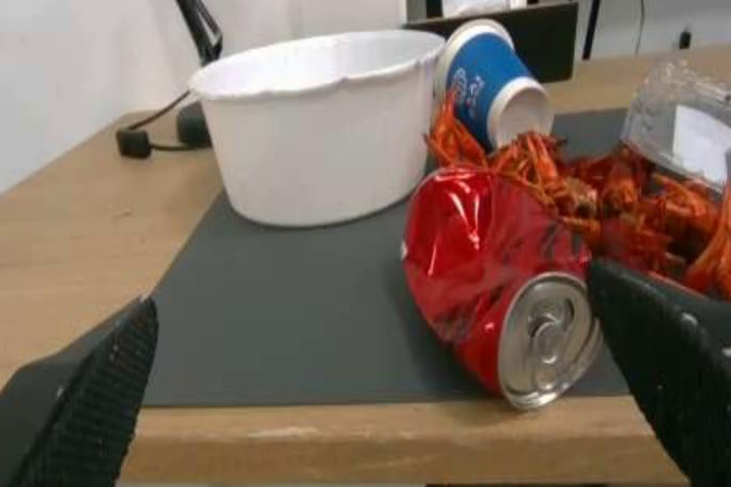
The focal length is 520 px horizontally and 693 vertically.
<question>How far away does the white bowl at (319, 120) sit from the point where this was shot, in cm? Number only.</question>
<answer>37.5</answer>
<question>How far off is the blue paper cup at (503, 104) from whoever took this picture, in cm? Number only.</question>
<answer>45.1</answer>
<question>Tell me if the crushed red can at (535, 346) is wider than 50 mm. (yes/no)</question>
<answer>Yes.</answer>
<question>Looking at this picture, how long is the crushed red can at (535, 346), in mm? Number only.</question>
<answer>126</answer>
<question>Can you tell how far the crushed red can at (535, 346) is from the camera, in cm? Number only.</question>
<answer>22.3</answer>
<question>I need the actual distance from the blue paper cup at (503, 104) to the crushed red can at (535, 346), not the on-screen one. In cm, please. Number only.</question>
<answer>27.0</answer>
